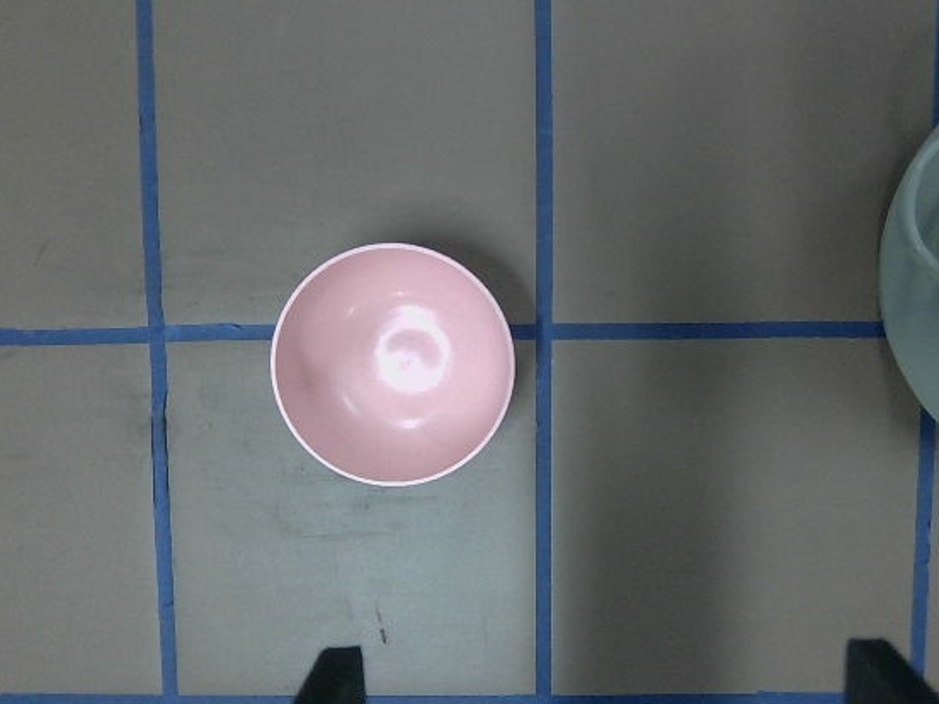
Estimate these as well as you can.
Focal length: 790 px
Relative to the gripper's current aim, how far over and up or down is the bowl at [390, 342], in meters?

0.102 m left and 0.045 m up

How far ahead, along the approach direction, is the bowl at [390, 342] from the gripper fingers, in meters?

0.327 m

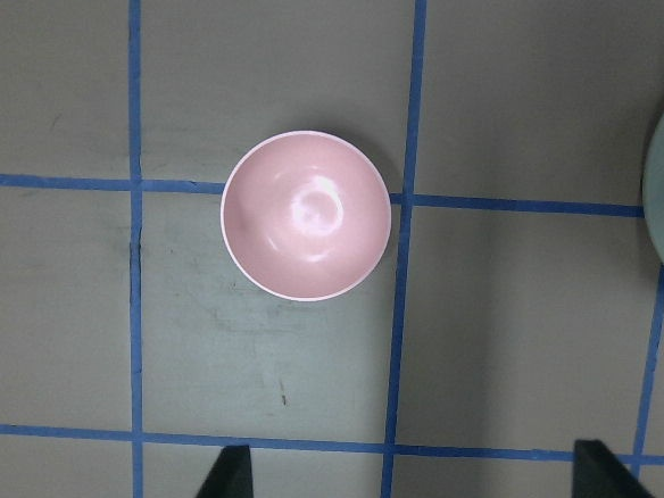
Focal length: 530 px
Relative to the gripper's current aim, how far over and up or down is the bowl at [304, 209], in meters?

0.068 m left and 0.074 m up

How far ahead, along the approach direction, is the bowl at [304, 209] from the gripper fingers, in meters?

0.311 m

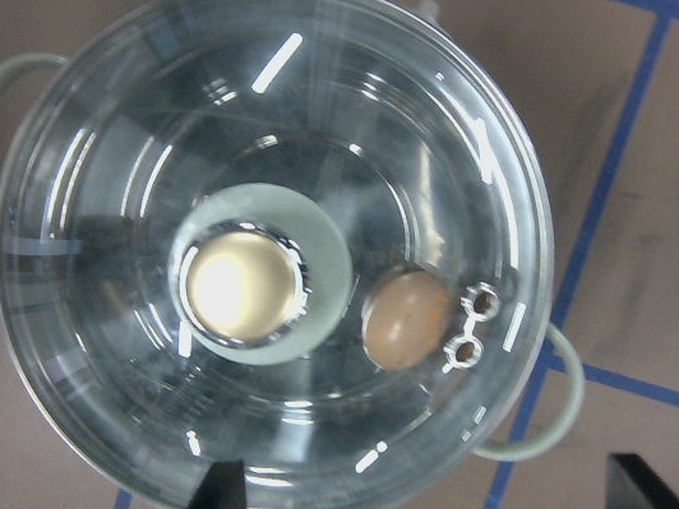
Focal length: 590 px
How far ahead, along the approach direction, is the egg at [406, 315] from the gripper fingers, in meters?

0.159 m

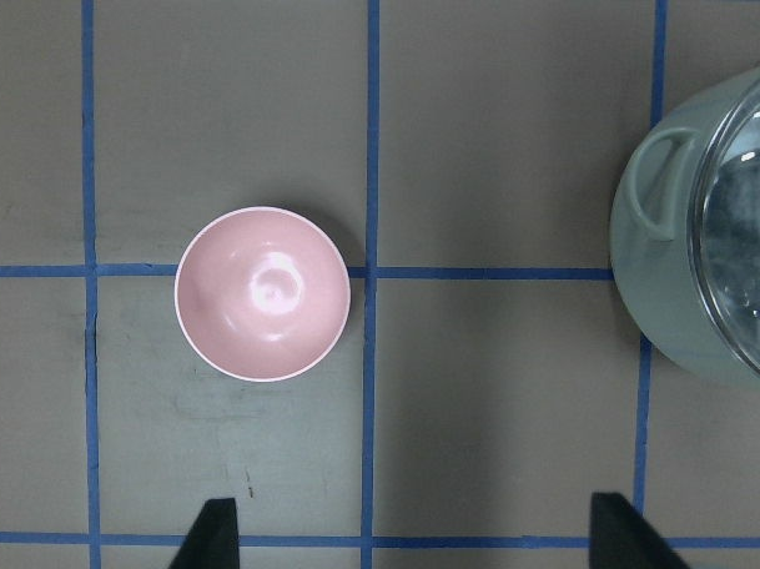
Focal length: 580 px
How far ahead, along the approach direction, is the bowl at [262, 281] from the gripper fingers, in meters?

0.336 m

